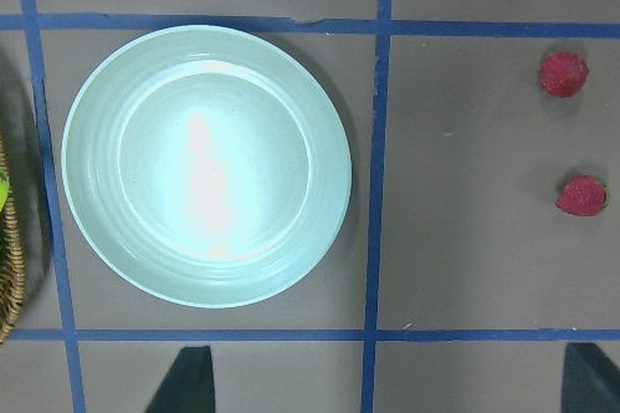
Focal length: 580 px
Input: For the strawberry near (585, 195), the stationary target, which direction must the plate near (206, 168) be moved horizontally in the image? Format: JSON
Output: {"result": "right"}
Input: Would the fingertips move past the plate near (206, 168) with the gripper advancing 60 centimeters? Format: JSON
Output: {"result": true}
